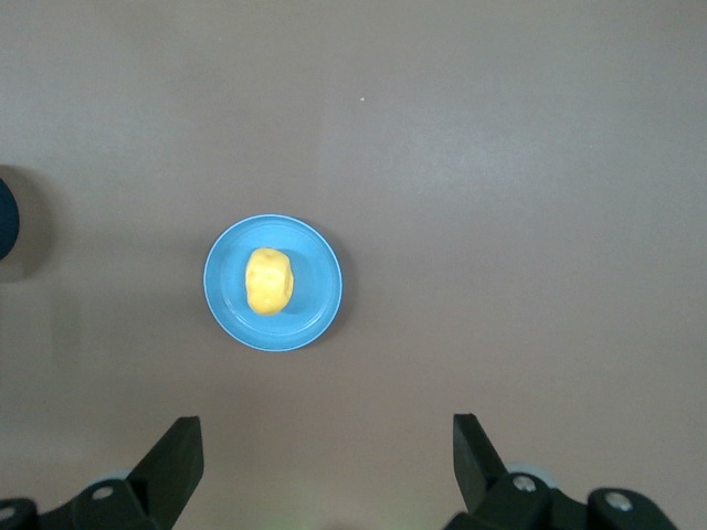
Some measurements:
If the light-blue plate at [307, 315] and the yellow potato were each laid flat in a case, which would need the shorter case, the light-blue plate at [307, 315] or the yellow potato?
the yellow potato

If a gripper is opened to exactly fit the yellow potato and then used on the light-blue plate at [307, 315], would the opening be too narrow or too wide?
too narrow

